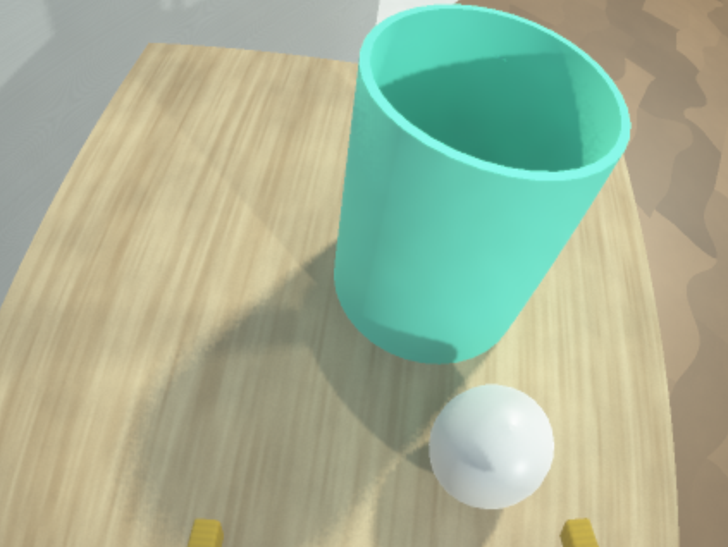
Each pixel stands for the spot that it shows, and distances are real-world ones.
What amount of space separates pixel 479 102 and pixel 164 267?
14.6cm

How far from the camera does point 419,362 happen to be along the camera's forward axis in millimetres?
219

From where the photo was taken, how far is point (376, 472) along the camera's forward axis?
19.4 cm

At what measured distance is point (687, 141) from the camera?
0.326 metres

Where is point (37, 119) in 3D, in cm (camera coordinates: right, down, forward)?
(-34.4, -16.5, 51.0)

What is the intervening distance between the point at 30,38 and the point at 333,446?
1.621ft

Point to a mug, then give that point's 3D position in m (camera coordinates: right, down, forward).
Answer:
(450,210), at (0.022, -0.016, 0.145)

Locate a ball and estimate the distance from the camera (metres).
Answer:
[491,446], 0.161 metres

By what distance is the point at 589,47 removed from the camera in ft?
1.220

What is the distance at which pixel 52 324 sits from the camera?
21.0cm

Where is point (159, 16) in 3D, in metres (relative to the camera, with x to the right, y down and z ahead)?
(-0.239, -0.304, 0.585)

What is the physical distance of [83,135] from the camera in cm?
58.5

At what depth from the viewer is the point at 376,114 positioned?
0.142m

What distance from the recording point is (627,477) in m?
0.200
